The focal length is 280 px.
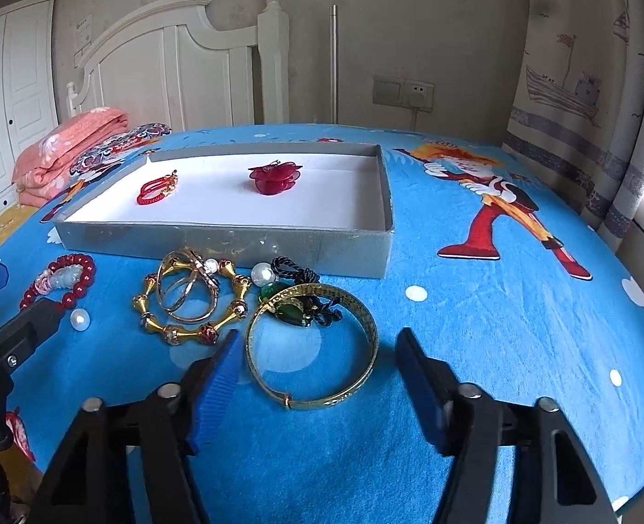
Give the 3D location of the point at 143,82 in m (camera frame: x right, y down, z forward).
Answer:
(-0.747, -0.751, 0.840)

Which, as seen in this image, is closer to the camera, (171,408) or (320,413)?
(171,408)

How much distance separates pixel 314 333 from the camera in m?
0.133

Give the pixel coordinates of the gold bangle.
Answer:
(316, 345)

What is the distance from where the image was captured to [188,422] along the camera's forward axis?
0.210 ft

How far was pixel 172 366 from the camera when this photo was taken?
0.376 feet

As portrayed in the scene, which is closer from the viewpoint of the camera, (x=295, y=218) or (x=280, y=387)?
(x=280, y=387)

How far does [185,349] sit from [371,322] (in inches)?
3.58

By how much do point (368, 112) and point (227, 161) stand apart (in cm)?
61.2

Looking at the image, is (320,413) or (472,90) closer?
(320,413)

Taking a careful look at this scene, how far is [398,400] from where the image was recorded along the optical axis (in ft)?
0.342

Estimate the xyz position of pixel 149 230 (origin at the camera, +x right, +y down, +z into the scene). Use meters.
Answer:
(-0.112, -0.021, 0.159)

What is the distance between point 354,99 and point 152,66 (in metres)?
0.834

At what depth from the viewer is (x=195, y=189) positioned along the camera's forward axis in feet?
0.853

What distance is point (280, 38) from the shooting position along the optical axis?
2.084 ft

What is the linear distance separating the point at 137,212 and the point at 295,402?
240mm

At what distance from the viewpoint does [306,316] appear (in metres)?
0.136

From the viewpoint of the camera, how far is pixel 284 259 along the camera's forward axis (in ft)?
0.502
